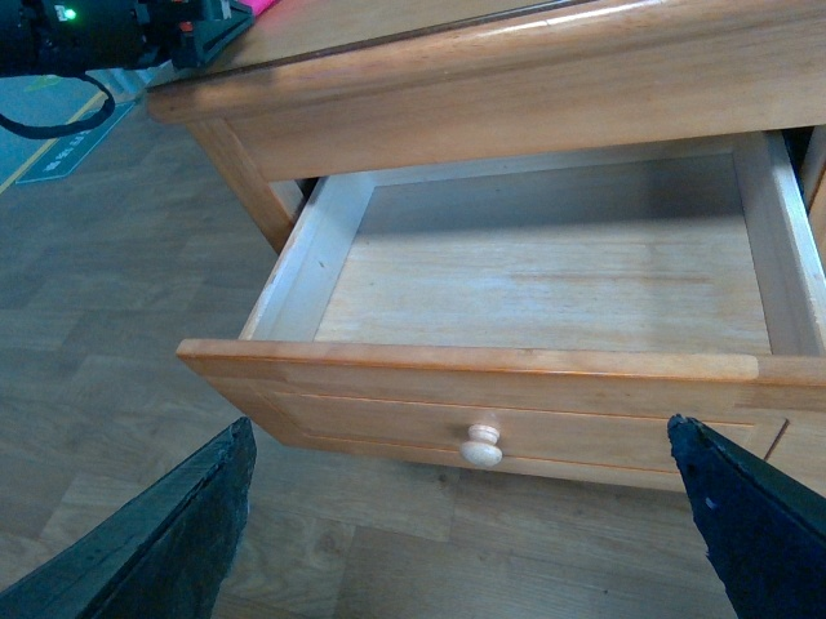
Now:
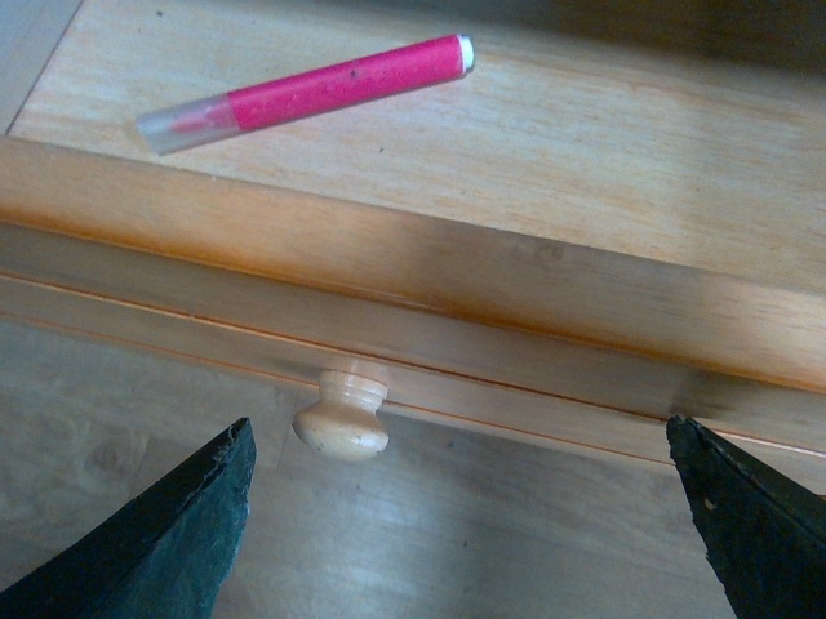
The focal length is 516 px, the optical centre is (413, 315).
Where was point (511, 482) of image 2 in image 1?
[635, 538]
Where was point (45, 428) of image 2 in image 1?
[286, 526]
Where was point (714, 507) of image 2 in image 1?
on the gripper
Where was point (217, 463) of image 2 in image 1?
on the gripper
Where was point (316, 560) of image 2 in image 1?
[487, 611]
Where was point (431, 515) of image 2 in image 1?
[573, 569]
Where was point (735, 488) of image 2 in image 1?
on the gripper
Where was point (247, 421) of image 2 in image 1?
on the gripper
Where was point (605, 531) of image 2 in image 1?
hidden
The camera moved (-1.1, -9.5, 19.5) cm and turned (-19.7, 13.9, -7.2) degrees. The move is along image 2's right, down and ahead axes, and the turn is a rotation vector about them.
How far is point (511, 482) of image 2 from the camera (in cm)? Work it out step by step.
In image 1: (635, 538)
Lens distortion: small
Without the rotation = (635, 538) rotated by (19.7, -13.9, 7.2) degrees = (471, 355)
Parallax in y = 355 - 482 = -127 px
Pixels from centre = 355 - 315 = 40 px
Depth = (focal length * move down - pixels from centre * move ahead) / parallax = (516 * (-9.5) - 40 * 19.5) / (-127) = (-4902 - 780) / (-127) = -5682 / (-127) = 44.7 cm
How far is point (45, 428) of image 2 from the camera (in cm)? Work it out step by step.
In image 1: (286, 526)
Lens distortion: small
Without the rotation = (286, 526) rotated by (19.7, -13.9, 7.2) degrees = (141, 322)
Parallax in y = 322 - 428 = -106 px
Pixels from centre = 322 - 315 = 7 px
Depth = (focal length * move down - pixels from centre * move ahead) / parallax = (516 * (-9.5) - 7 * 19.5) / (-106) = (-4902 - 136.5) / (-106) = -5038.5 / (-106) = 47.5 cm
